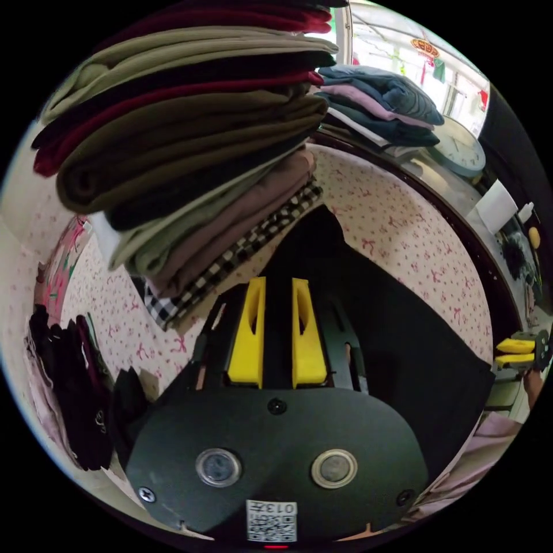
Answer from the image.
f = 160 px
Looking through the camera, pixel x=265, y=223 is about 0.23 metres away.
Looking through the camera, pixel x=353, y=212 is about 0.27 metres away.
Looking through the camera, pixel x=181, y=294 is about 0.19 metres away.
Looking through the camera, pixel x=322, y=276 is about 0.23 metres away.
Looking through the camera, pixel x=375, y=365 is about 0.17 metres away.
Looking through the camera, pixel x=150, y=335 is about 0.21 metres away.
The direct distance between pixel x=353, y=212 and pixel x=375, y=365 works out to 0.26 metres.
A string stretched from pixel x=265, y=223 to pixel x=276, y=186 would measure 0.06 metres.
